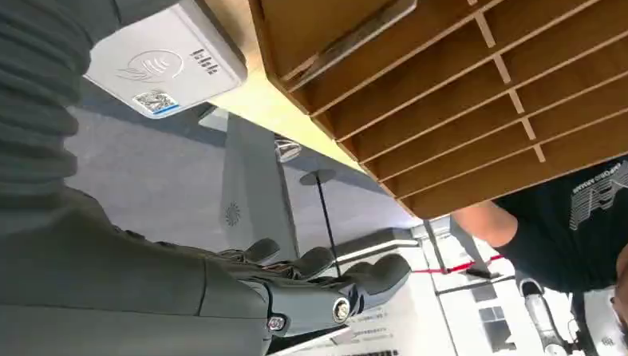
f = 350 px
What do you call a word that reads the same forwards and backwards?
A palindrome
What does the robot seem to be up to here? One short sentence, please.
The robot seems to be reaching its hand out near a brown slotted rack and a white card-reader-like device.
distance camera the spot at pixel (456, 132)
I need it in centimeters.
21.9 cm
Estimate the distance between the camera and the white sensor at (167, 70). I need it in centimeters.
21.3 cm
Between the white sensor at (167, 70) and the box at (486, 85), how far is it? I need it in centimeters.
18.7 cm
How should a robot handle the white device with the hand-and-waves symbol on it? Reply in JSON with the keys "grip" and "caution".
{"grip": "hold it gently by its side edges", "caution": "avoid pressing hard on or scratching its marked face"}
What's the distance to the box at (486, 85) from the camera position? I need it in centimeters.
19.0 cm
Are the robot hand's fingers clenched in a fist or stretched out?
Mostly stretched out
